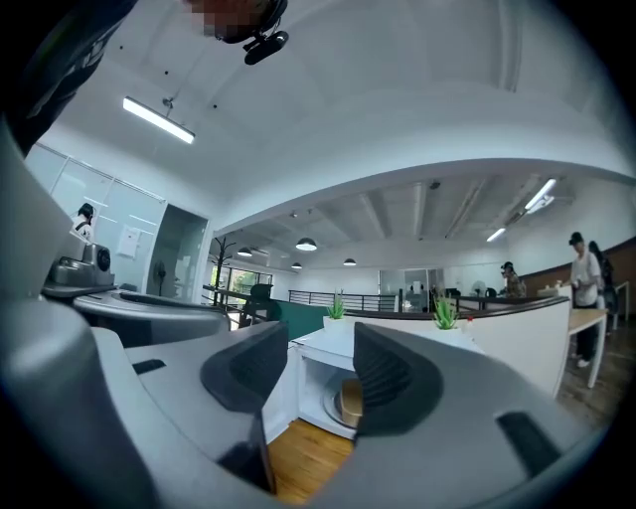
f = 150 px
**Give me the range from the camera to the spot at [302, 171].
a: 1.12 m
b: 2.85 m
c: 0.70 m
d: 1.79 m**
d

**Could you check which is nearer to the camera, the spot at [266, 209] or the spot at [307, 344]?
a: the spot at [307, 344]
b: the spot at [266, 209]**
a

**If you measured straight from the spot at [336, 124] to the spot at [266, 209] with a ruler, what would you get?
a: 1.54 m
b: 5.41 m
c: 2.89 m
d: 10.11 m**
a

**What's the depth of the spot at [374, 207] in this frame?
a: 2.88 m
b: 1.94 m
c: 4.26 m**
c

**Measure how far the spot at [364, 197] and the spot at [407, 140] are from each other.
a: 5.06 m
b: 2.65 m**
b

**nearer the camera? the spot at [407, 140] or the spot at [364, 197]
a: the spot at [407, 140]
b: the spot at [364, 197]**
a

